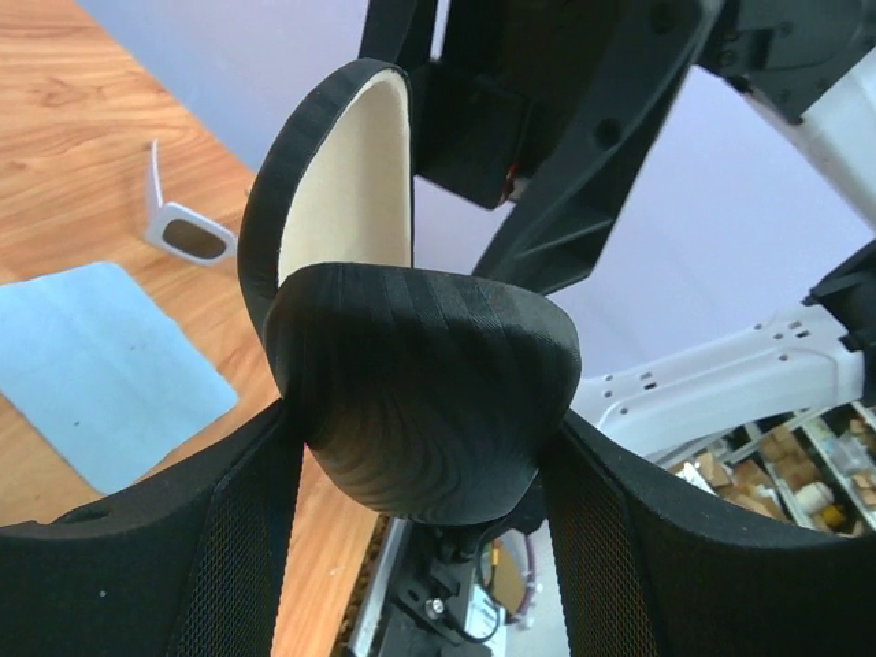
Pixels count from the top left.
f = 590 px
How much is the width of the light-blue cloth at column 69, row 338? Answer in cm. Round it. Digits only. 14
